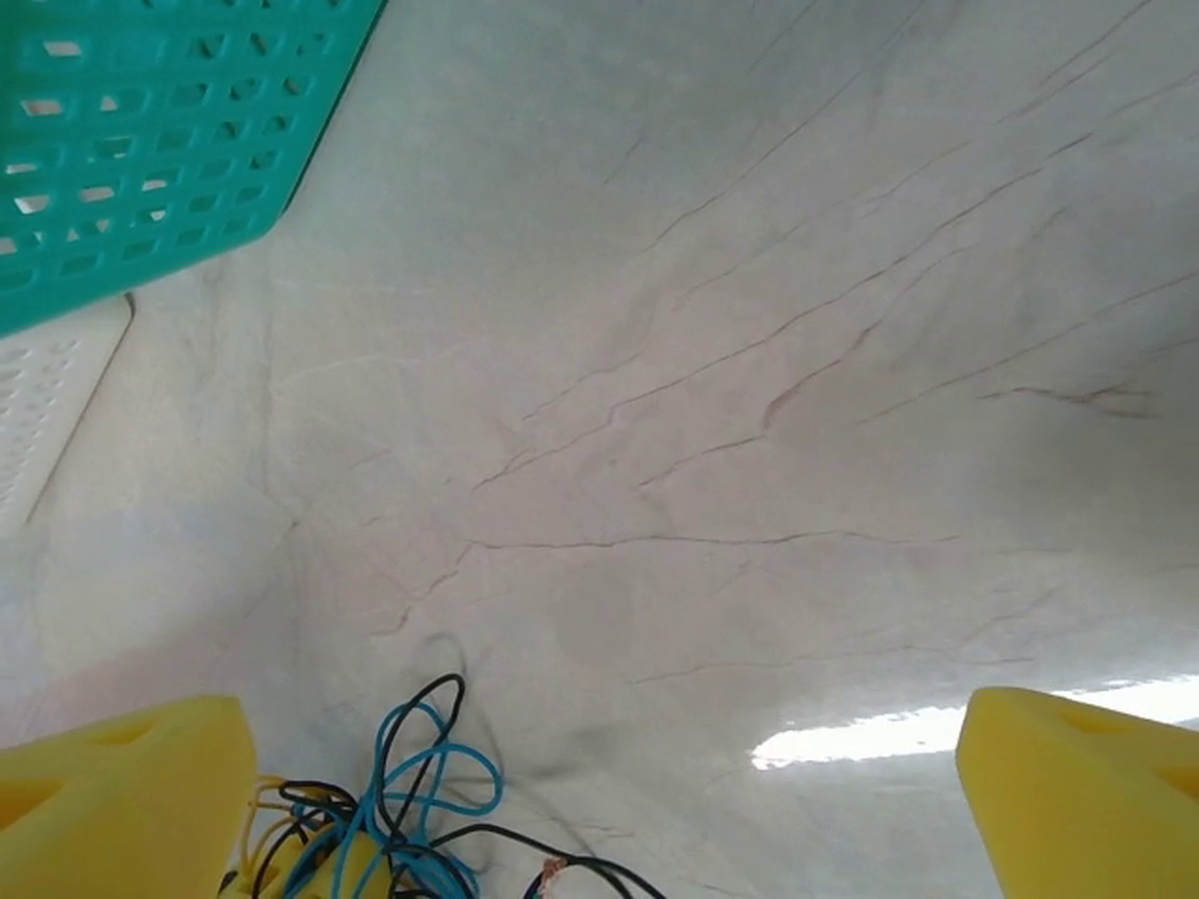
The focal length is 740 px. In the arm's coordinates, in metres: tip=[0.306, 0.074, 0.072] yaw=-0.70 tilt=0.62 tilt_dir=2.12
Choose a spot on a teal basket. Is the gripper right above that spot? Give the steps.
Teal basket: pixel (163, 122)
Where the gripper would land: (785, 557)
Error right in the image ≈ -0.105 m
Error up in the image ≈ 0.083 m
Image right, in the arm's axes = (cos(yaw), sin(yaw)) = (cos(-0.70), sin(-0.70)) = (0.765, -0.644)
Image up, in the arm's axes = (-sin(yaw), cos(yaw)) = (0.644, 0.765)
Move = error right × image right + error up × image up = -0.105 × (0.765, -0.644) + 0.083 × (0.644, 0.765) = (-0.027, 0.131) m
New position = tip + move = (0.306, 0.074) + (-0.027, 0.131) = (0.279, 0.205) m
Distance to move = √((-0.027)² + 0.131²) = 0.134 m
Lined up (within 0.02 m)? 0.134 ≥ 0.02, so no
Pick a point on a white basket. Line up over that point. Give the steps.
White basket: pixel (57, 360)
Where the gripper would land: (785, 557)
Error right in the image ≈ -0.262 m
Error up in the image ≈ 0.024 m
Image right, in the arm's axes = (cos(yaw), sin(yaw)) = (cos(-0.70), sin(-0.70)) = (0.765, -0.644)
Image up, in the arm's axes = (-sin(yaw), cos(yaw)) = (0.644, 0.765)
Move = error right × image right + error up × image up = -0.262 × (0.765, -0.644) + 0.024 × (0.644, 0.765) = (-0.185, 0.187) m
New position = tip + move = (0.306, 0.074) + (-0.185, 0.187) = (0.121, 0.261) m
Distance to move = √((-0.185)² + 0.187²) = 0.263 m
Already lined up (within 0.02 m)? 0.263 ≥ 0.02, so no
